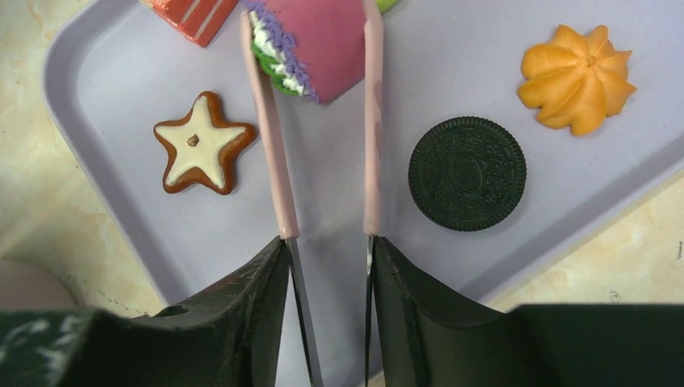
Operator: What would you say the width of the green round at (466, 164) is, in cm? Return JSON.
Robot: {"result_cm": 4.5}
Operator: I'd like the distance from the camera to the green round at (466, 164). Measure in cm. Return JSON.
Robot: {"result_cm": 14.0}
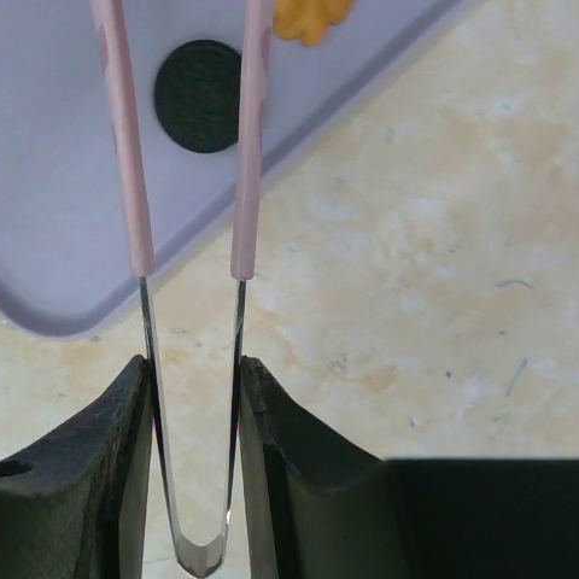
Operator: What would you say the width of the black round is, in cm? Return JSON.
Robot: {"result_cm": 3.6}
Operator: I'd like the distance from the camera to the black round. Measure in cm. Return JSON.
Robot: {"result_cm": 21.9}
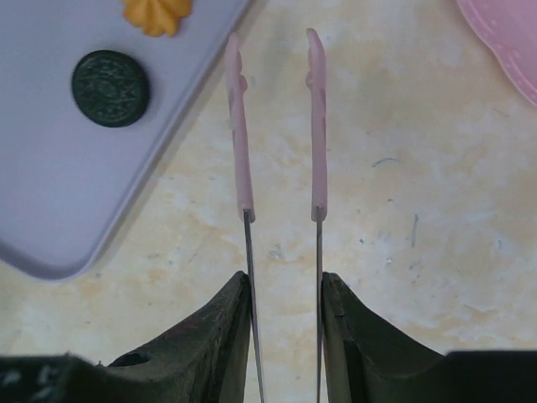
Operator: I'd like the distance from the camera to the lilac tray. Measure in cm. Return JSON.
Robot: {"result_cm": 27.1}
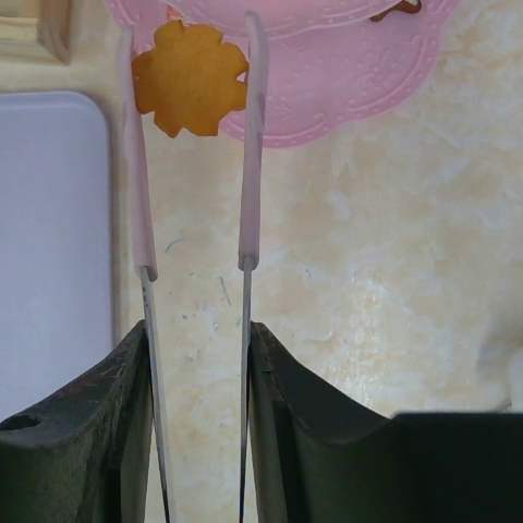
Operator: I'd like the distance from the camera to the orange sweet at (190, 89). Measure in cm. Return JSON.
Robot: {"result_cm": 15.3}
